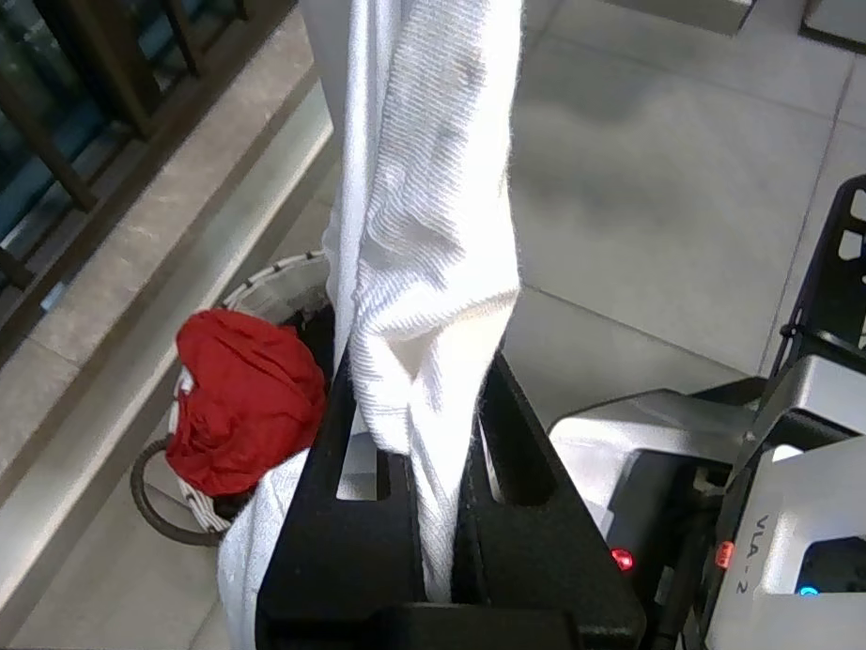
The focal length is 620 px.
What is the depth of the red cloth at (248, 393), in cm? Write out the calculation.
Physical size ≈ 19.4 cm
Opposite edges: (239, 492), (255, 318)
Size in the image = √((255 − 239)² + (492 − 318)²) = 175 px
Depth = focal length × physical size / size in the image = 620 × 19.4 / 175 = 68.7 cm
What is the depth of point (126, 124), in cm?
85.6
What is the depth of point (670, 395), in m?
0.756
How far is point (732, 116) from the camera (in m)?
1.202
